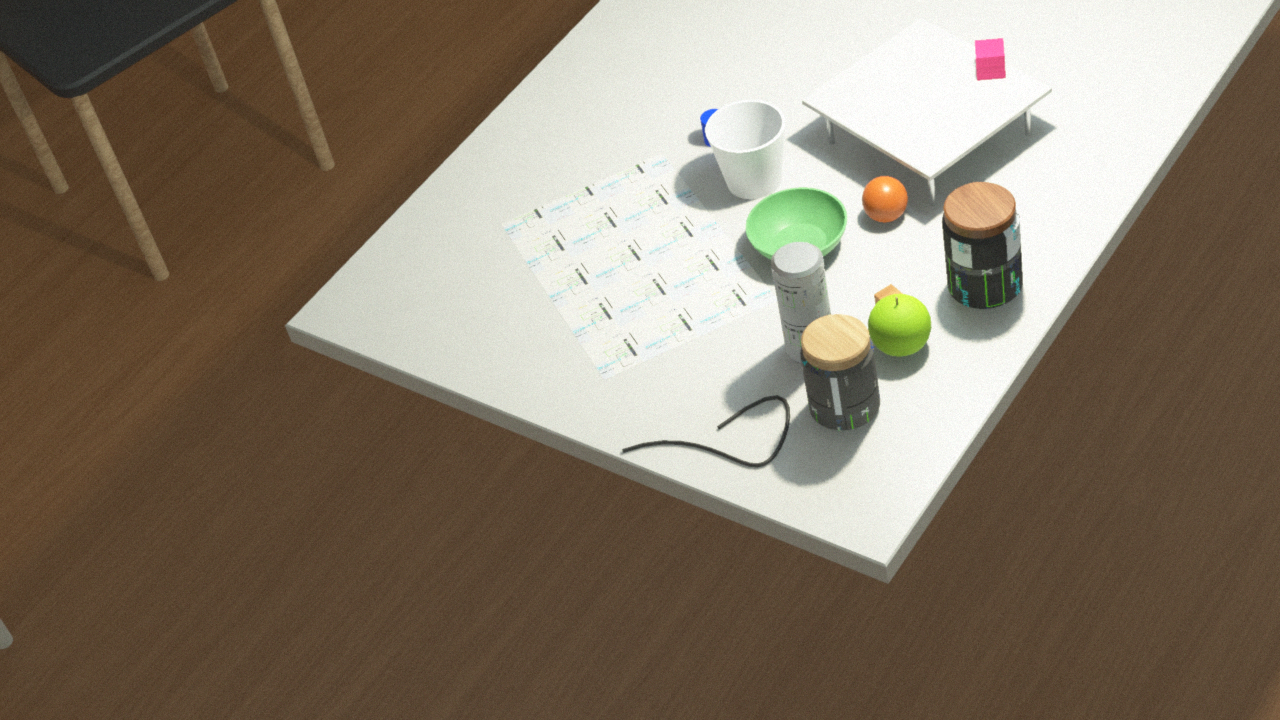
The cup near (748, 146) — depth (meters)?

About 2.41 metres

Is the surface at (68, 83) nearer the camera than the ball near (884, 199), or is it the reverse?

The ball near (884, 199)

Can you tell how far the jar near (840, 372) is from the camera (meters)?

About 2.06 metres

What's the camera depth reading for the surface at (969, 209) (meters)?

About 2.14 metres

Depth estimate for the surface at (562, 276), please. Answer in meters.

About 2.35 metres

